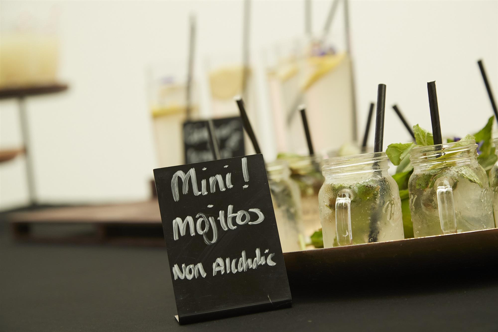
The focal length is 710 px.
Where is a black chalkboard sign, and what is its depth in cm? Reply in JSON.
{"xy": [221, 238], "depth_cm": 52.3}
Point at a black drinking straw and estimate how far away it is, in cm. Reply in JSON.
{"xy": [190, 67], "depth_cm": 87.0}
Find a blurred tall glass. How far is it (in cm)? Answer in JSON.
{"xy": [313, 91], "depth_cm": 81.8}
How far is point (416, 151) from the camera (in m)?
0.524
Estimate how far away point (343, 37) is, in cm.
80.8
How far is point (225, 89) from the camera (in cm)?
89.0
